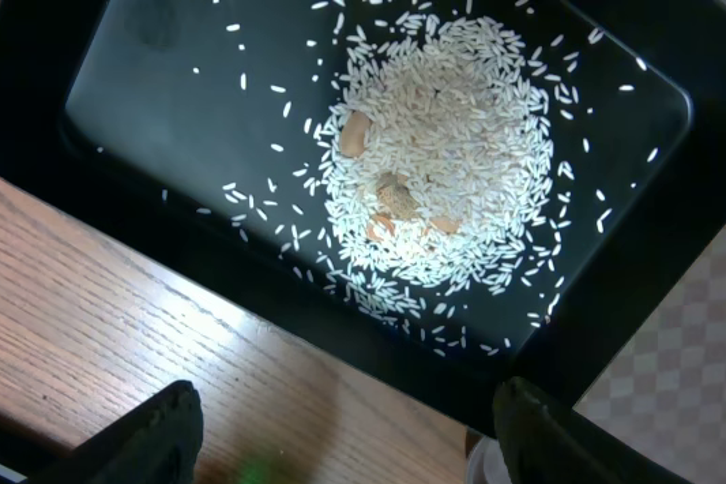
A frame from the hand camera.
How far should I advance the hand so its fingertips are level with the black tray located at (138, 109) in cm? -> 13.0 centimeters
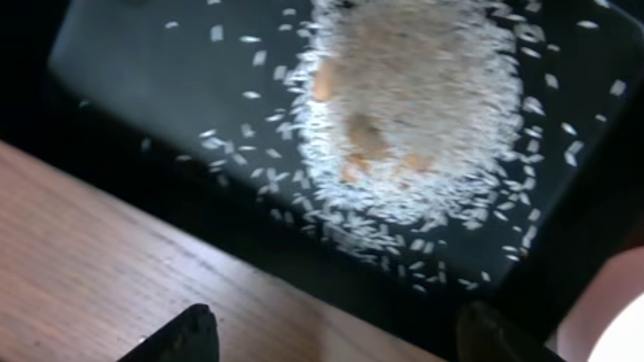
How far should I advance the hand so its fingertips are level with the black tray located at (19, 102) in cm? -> 11.1 centimeters
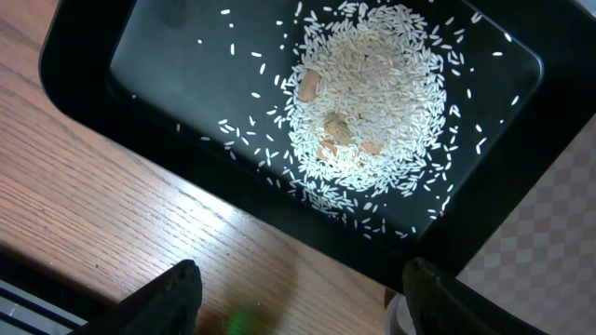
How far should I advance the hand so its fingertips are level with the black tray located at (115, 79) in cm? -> 12.8 centimeters
